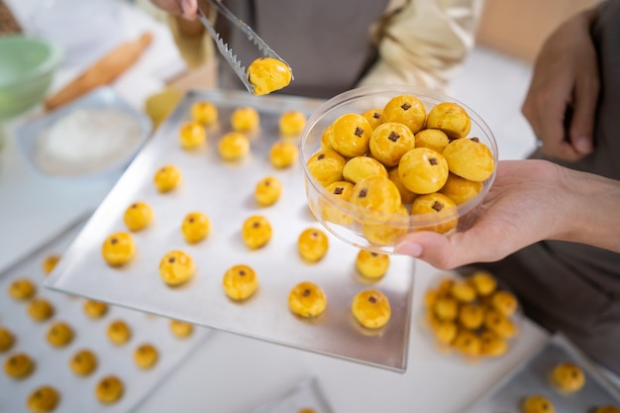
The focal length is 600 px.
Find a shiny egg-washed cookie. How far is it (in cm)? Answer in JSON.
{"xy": [307, 299], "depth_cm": 51.3}
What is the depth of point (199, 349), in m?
0.66
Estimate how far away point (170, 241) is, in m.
0.57
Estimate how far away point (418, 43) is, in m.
0.76
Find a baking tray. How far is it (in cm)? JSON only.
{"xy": [228, 245], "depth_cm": 57.3}
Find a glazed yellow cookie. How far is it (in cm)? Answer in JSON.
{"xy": [469, 158], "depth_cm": 44.5}
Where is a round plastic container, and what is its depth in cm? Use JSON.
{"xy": [363, 219], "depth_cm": 43.6}
